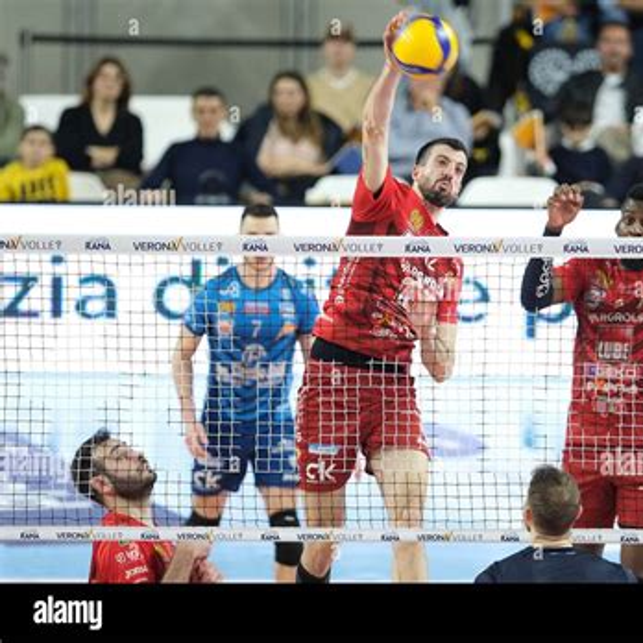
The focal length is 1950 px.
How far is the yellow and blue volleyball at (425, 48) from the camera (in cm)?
872.7
